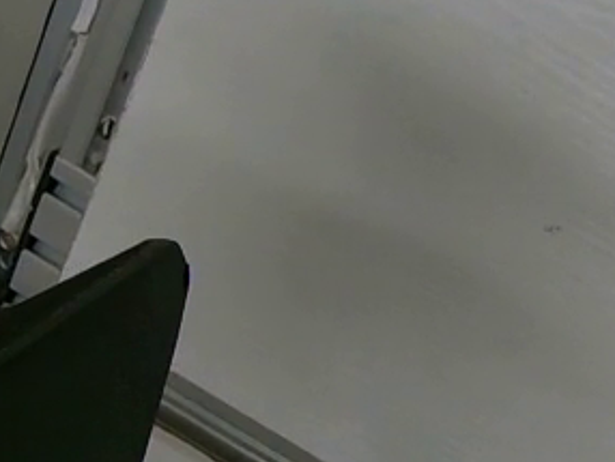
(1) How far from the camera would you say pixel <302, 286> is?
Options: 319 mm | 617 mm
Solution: 319 mm
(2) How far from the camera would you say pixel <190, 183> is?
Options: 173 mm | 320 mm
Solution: 320 mm
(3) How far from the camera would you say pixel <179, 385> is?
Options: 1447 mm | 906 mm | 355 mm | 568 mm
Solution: 355 mm
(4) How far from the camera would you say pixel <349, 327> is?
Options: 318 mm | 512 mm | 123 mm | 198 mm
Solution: 318 mm
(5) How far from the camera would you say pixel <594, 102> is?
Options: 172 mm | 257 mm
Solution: 257 mm
